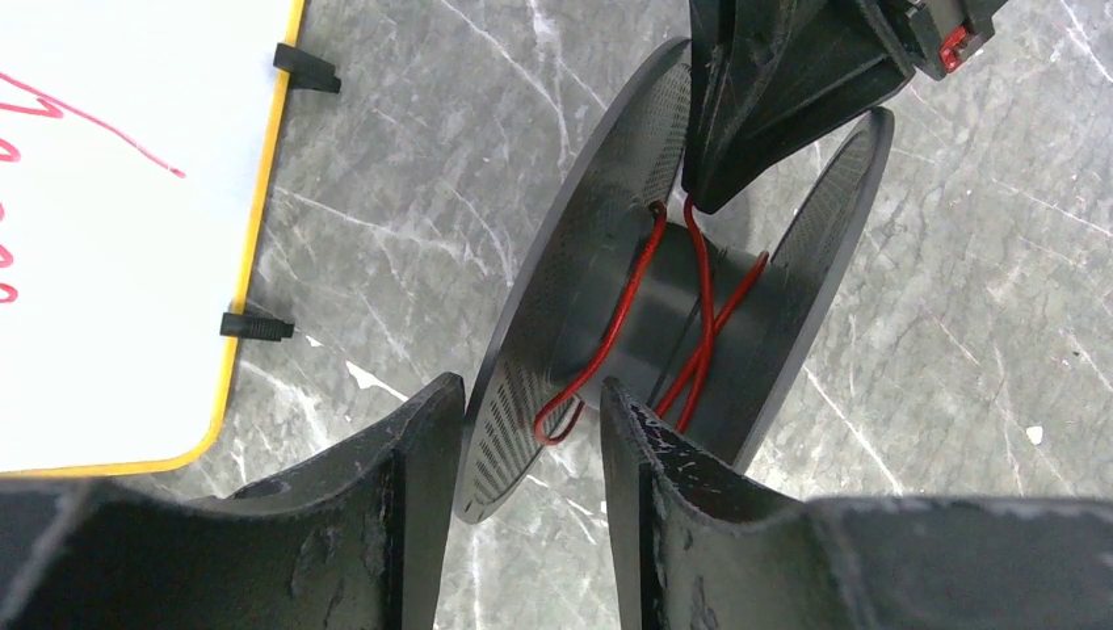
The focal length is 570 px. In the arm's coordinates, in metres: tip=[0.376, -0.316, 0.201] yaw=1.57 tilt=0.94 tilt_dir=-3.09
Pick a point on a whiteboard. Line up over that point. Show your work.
Whiteboard: pixel (145, 88)
Spot straight below the gripper: (567, 363)
Offset right in the picture ≈ -0.201 m
Offset up in the picture ≈ 0.133 m
Picture right, in the arm's axes = (cos(yaw), sin(yaw)) = (cos(1.57), sin(1.57)) = (0.001, 1.000)
Picture up, in the arm's axes = (-sin(yaw), cos(yaw)) = (-1.000, 0.001)
Move = offset right · picture right + offset up · picture up = -0.201 · (0.001, 1.000) + 0.133 · (-1.000, 0.001) = (-0.133, -0.201) m
Target = tip + move = (0.376, -0.316) + (-0.133, -0.201) = (0.243, -0.517) m
Distance to move = √((-0.133)² + (-0.201)²) = 0.241 m
Lined up to begin with (within 0.02 m)? 0.241 ≥ 0.02, so no
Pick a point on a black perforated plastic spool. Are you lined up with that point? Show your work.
Black perforated plastic spool: pixel (628, 163)
Spot straight below the gripper: (567, 363)
Offset right in the picture ≈ 0.026 m
Offset up in the picture ≈ 0.065 m
Picture right, in the arm's axes = (cos(yaw), sin(yaw)) = (cos(1.57), sin(1.57)) = (0.001, 1.000)
Picture up, in the arm's axes = (-sin(yaw), cos(yaw)) = (-1.000, 0.001)
Move = offset right · picture right + offset up · picture up = 0.026 · (0.001, 1.000) + 0.065 · (-1.000, 0.001) = (-0.065, 0.026) m
Target = tip + move = (0.376, -0.316) + (-0.065, 0.026) = (0.311, -0.290) m
Distance to move = √((-0.065)² + 0.026²) = 0.070 m
Lined up (within 0.02 m)? 0.070 ≥ 0.02, so no
